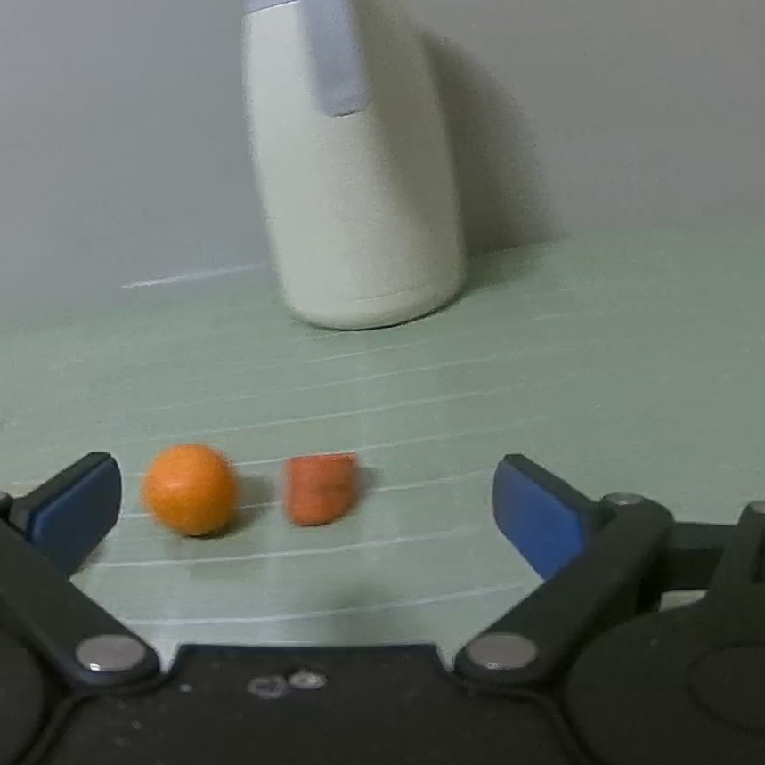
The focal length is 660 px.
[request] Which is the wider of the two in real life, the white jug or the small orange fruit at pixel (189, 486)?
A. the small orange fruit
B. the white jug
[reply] B
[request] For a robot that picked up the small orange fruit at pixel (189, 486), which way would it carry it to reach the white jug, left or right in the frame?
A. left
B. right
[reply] B
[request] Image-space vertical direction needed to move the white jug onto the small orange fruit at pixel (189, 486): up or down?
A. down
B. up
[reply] A
